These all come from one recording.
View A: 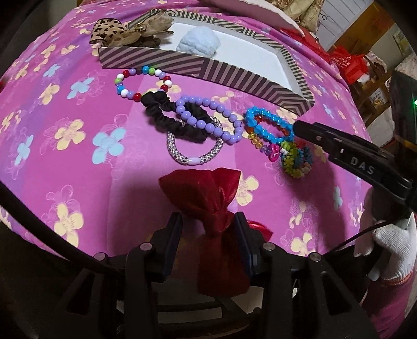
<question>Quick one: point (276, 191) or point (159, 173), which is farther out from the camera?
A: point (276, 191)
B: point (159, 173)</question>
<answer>A</answer>
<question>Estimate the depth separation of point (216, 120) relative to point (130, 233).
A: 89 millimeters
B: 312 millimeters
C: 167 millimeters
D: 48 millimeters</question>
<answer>D</answer>
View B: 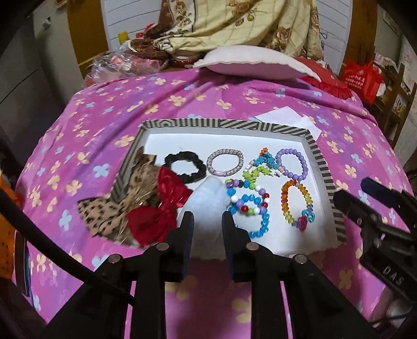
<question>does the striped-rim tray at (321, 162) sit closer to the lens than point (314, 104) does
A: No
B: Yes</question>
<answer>B</answer>
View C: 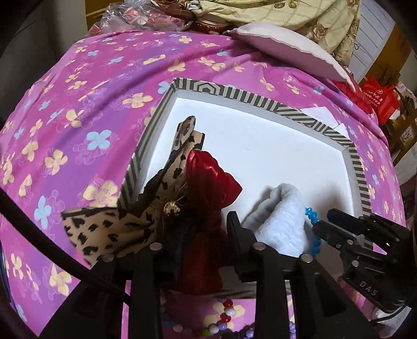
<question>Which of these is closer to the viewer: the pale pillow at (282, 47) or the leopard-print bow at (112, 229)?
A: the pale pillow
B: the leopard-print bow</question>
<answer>B</answer>
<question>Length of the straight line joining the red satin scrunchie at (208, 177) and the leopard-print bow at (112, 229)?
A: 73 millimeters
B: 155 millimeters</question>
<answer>A</answer>
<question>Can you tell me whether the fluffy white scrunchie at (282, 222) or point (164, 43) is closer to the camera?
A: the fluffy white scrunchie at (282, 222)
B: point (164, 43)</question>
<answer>A</answer>
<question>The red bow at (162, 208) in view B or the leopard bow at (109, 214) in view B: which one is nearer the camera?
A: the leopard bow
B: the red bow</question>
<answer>A</answer>
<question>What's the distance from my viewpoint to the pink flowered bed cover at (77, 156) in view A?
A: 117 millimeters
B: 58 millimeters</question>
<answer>A</answer>
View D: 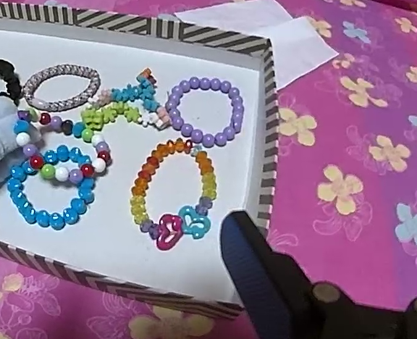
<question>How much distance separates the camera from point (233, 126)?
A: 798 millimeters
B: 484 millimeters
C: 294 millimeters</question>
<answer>C</answer>
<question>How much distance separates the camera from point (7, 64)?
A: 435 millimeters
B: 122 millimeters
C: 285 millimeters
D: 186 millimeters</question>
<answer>C</answer>
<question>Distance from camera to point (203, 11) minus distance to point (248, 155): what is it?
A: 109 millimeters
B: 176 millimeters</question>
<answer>A</answer>
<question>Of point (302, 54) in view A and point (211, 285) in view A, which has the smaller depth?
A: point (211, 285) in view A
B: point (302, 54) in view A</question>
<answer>A</answer>
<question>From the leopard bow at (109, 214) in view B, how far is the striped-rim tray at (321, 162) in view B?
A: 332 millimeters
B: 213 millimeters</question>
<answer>A</answer>
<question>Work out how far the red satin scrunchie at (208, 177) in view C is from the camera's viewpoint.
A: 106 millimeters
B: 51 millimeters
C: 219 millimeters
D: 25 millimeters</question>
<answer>A</answer>
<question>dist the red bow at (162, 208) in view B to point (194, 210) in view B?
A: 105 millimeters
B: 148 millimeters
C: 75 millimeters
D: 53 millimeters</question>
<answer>D</answer>
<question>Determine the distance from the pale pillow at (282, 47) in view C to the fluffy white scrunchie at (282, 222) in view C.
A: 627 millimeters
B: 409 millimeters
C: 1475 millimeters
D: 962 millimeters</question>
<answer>B</answer>
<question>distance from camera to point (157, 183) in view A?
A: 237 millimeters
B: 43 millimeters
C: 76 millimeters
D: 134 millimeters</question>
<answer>D</answer>
